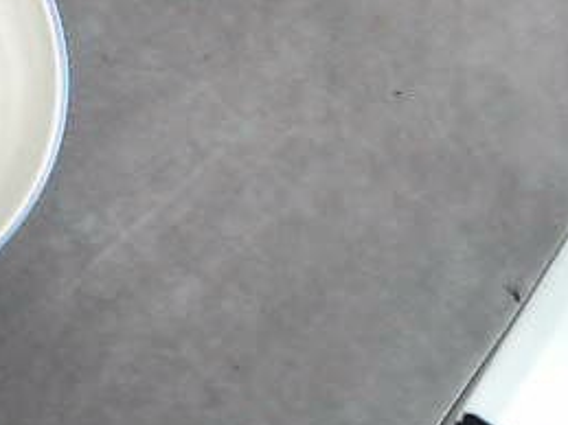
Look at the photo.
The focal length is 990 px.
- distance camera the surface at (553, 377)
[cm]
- 45.5cm.
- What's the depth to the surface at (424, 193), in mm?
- 454mm.
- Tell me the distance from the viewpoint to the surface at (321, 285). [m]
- 0.408m.
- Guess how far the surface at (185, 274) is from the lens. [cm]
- 37.7cm.
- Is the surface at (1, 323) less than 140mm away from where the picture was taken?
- No.
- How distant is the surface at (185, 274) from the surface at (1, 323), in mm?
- 74mm.
